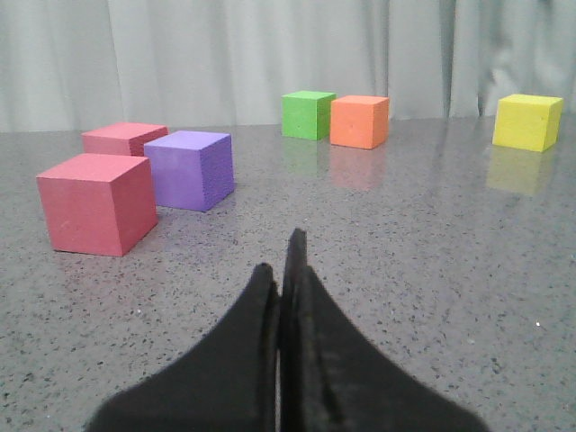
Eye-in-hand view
Question: Which of the yellow cube at 526,117 and the purple cube at 193,170 is at the greater distance from the camera?
Answer: The yellow cube.

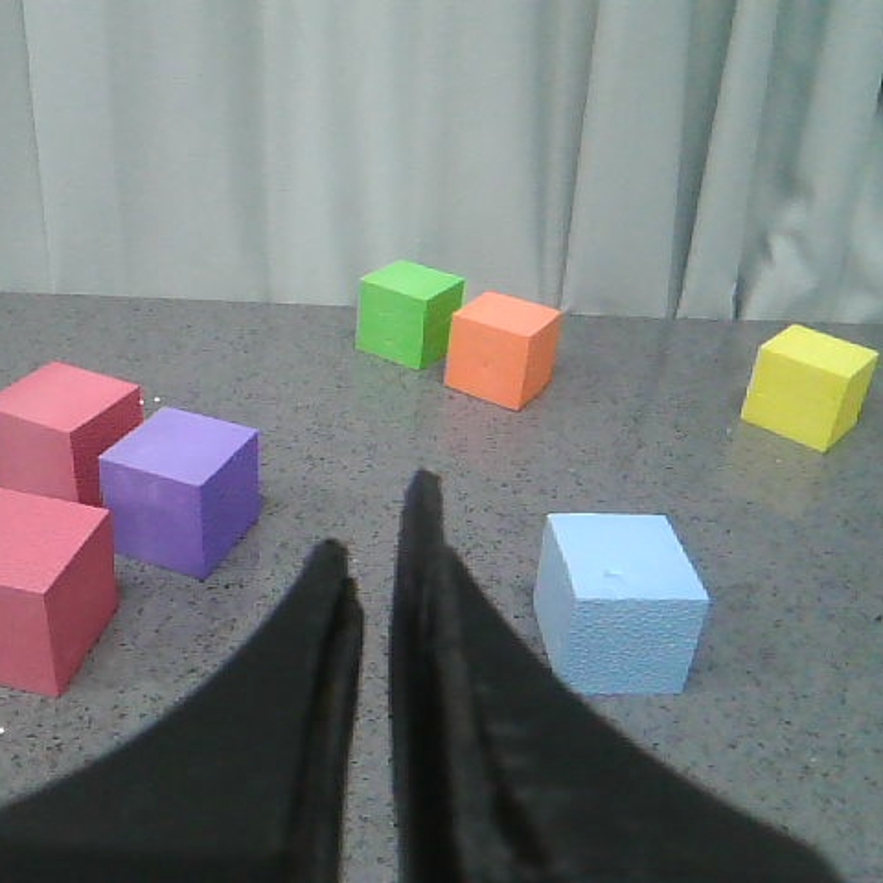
Question: Which of the purple cube at 179,479 and the yellow cube at 812,376 is at the greater distance from the camera?
Answer: The yellow cube.

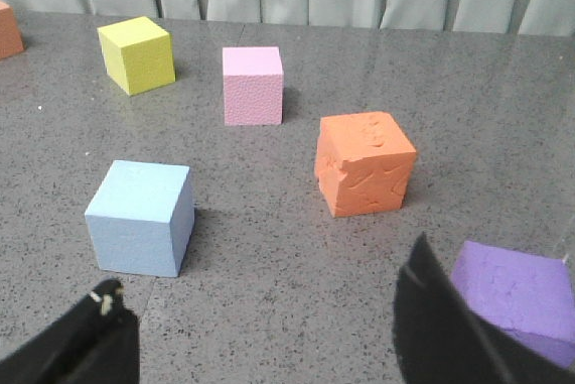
Question: Which of the purple cube at 520,291 and the yellow cube at 137,47 is at the greater distance from the camera?
Answer: The yellow cube.

